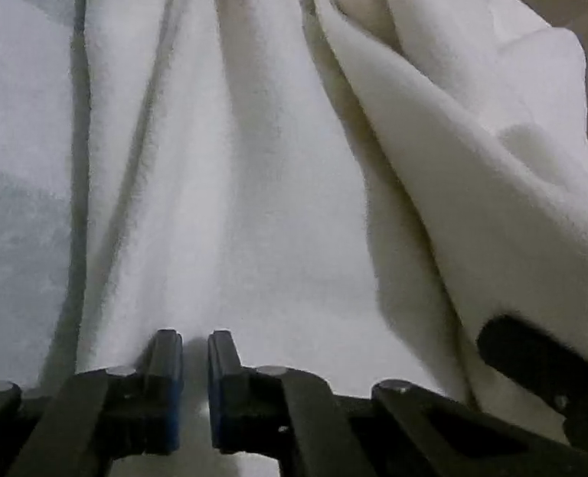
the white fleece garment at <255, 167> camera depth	19 cm
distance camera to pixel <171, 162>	17 cm
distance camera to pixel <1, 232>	15 cm
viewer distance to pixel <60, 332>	15 cm
